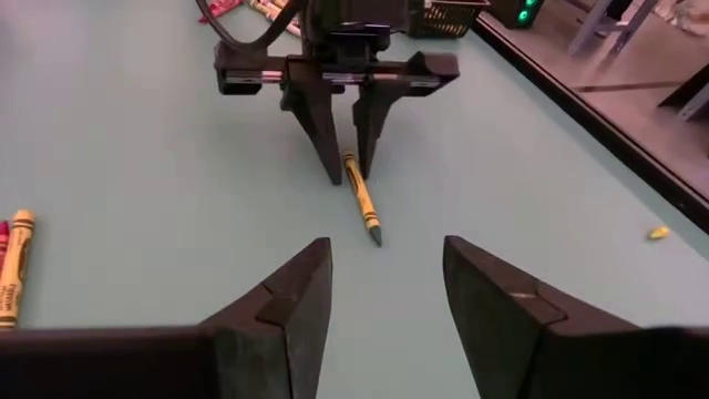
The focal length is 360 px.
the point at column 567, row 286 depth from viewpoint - 246 mm.
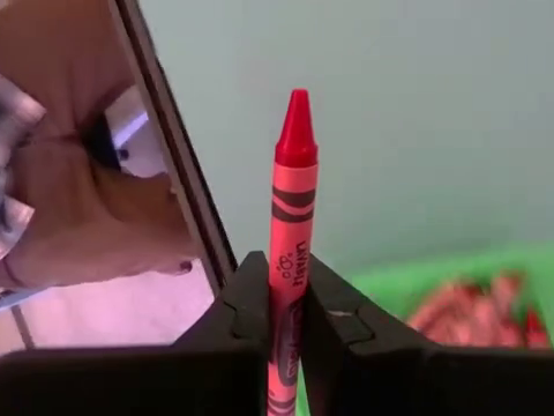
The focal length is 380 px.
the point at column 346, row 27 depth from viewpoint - 175 mm.
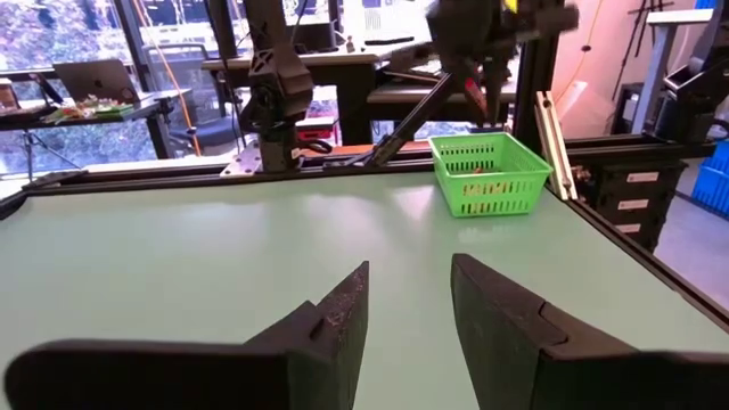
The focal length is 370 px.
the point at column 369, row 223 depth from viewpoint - 412 mm.
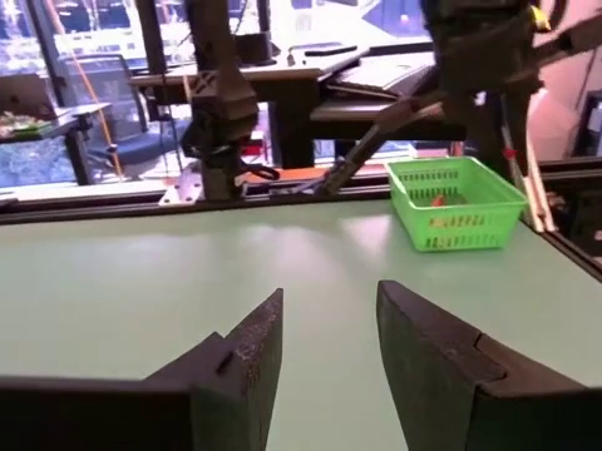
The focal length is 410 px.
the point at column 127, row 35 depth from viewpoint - 2773 mm.
